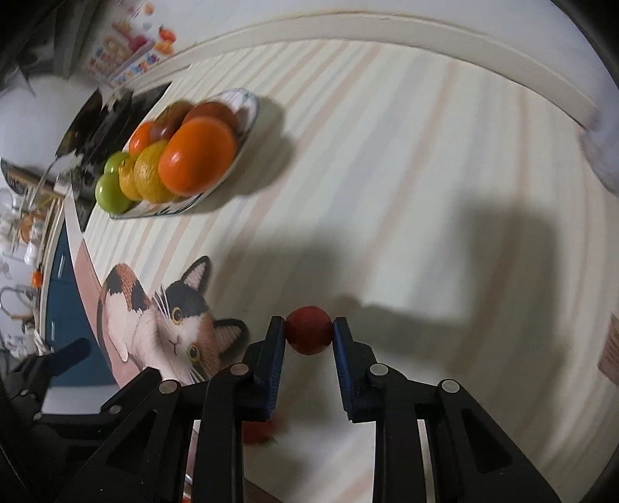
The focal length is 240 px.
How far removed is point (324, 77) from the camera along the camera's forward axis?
0.667 ft

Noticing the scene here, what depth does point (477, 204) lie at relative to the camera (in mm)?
131

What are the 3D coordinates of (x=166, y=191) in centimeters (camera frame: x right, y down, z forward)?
(-12.4, -6.3, 17.8)

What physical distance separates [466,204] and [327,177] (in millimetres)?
105

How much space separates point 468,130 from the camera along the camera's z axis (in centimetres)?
14.2

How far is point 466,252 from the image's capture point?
129mm

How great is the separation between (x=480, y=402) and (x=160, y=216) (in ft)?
1.120

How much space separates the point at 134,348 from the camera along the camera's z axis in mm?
213

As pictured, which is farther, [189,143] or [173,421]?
[189,143]

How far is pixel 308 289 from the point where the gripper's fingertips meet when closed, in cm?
3.6

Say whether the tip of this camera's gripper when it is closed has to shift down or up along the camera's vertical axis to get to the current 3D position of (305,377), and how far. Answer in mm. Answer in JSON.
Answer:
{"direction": "down", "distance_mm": 40}

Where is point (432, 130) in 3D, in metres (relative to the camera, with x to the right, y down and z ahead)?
(0.101, -0.106, 0.153)

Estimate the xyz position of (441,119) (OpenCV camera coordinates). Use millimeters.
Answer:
(113, -121, 152)

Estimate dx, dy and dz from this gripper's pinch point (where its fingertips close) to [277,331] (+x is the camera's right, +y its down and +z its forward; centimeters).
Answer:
(-1.5, -0.5, -2.5)

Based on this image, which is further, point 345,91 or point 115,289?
point 115,289

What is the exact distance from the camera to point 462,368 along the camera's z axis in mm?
115

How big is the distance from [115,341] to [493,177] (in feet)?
1.449

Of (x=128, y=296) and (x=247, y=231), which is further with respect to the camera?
(x=128, y=296)

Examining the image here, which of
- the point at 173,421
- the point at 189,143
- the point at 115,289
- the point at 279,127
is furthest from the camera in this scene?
the point at 115,289

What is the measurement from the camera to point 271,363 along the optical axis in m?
0.084

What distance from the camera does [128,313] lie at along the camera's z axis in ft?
0.746

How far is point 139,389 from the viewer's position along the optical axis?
0.098 meters

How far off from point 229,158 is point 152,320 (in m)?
0.181

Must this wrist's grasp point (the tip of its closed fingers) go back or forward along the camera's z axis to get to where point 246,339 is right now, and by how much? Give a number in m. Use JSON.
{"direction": "forward", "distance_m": 0.038}

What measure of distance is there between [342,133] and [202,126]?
4.42 inches

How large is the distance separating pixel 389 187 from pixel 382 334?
9.9cm

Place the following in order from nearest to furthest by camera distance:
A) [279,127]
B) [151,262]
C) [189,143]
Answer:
[189,143], [279,127], [151,262]
